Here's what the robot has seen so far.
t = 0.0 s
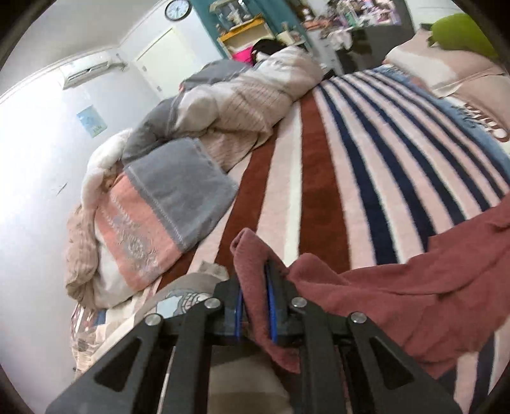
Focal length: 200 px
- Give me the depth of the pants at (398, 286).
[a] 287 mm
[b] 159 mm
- [b]
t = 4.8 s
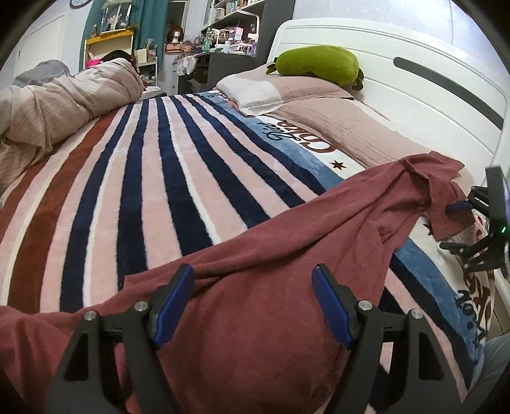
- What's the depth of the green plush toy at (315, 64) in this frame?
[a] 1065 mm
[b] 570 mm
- [b]
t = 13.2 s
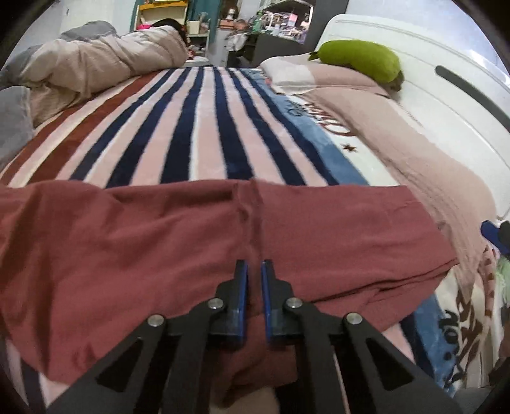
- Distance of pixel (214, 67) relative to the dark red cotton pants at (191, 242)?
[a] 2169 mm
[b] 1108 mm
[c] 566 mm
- [b]
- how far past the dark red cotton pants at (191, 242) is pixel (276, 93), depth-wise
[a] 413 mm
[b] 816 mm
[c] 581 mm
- [a]
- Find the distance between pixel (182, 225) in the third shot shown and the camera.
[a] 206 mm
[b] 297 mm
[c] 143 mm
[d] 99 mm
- [c]
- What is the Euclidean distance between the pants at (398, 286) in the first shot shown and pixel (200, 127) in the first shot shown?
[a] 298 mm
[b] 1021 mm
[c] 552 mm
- [c]
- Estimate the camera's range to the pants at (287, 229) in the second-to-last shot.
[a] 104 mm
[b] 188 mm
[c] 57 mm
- [b]
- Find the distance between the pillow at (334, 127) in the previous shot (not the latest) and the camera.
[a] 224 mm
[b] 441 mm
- [b]
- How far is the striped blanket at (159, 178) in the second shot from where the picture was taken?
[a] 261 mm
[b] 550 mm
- [a]
